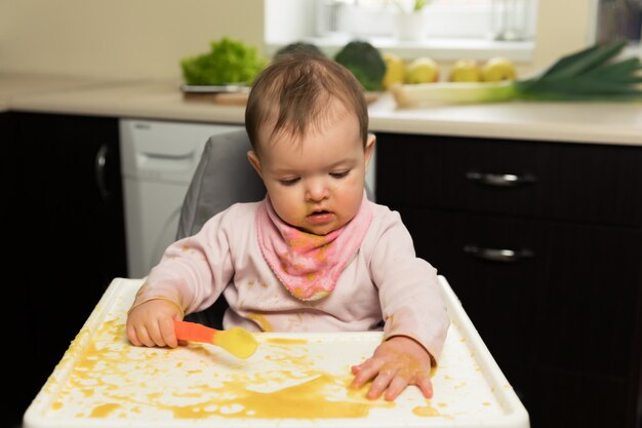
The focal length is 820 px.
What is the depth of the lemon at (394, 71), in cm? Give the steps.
Opposite edges: (387, 53), (387, 88)
Physical size across the line of sight ~ 10.7 cm
Size in pixels = 88 - 53 = 35 px
Distance from the camera = focal length * physical size / size in pixels = 820 * 10.7 / 35 = 250.7 cm
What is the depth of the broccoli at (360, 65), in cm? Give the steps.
Opposite edges: (341, 49), (383, 88)
Physical size across the line of sight ~ 15.9 cm
Size in pixels = sqrt((383 - 341)**2 + (88 - 49)**2) = 57 px
Distance from the camera = focal length * physical size / size in pixels = 820 * 15.9 / 57 = 228.7 cm
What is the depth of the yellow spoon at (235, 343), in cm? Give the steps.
Opposite edges: (216, 331), (254, 353)
Physical size across the line of sight ~ 4.8 cm
Size in pixels = sqrt((254 - 216)**2 + (353 - 331)**2) = 44 px
Distance from the camera = focal length * physical size / size in pixels = 820 * 4.8 / 44 = 89.5 cm
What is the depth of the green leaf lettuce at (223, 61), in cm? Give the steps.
Opposite edges: (180, 62), (266, 62)
Physical size across the line of sight ~ 25.0 cm
Size in pixels = 266 - 180 = 86 px
Distance from the camera = focal length * physical size / size in pixels = 820 * 25.0 / 86 = 238.4 cm
